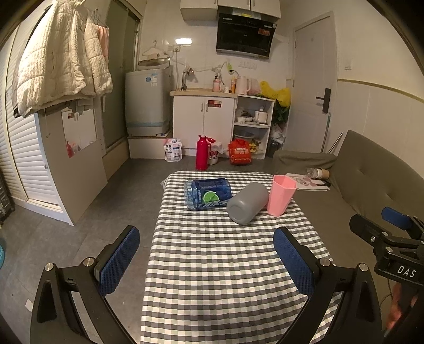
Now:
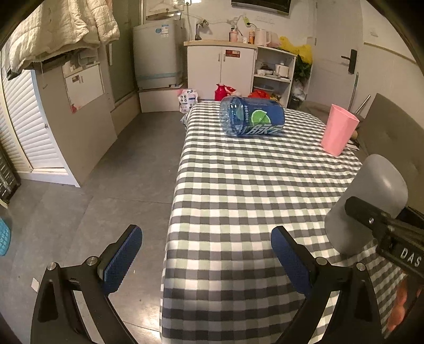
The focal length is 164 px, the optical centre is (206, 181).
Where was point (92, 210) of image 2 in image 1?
[85, 248]
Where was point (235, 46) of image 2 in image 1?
[217, 96]
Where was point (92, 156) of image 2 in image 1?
[85, 198]
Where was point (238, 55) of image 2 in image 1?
[219, 105]
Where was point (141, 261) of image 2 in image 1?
[130, 294]
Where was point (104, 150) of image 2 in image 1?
[95, 194]
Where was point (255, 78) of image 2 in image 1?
[235, 127]
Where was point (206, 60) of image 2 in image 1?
[191, 110]
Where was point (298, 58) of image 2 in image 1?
[276, 103]
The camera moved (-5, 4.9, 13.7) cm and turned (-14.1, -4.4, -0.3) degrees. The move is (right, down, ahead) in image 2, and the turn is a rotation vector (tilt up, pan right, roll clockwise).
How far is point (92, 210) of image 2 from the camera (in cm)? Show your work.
Match in image 1: (85, 248)
Lens distortion: too large to triangulate
Depth ≈ 73.6 cm
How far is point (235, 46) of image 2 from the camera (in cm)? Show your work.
Match in image 1: (217, 96)
Lens distortion: too large to triangulate
Depth ≈ 120.9 cm
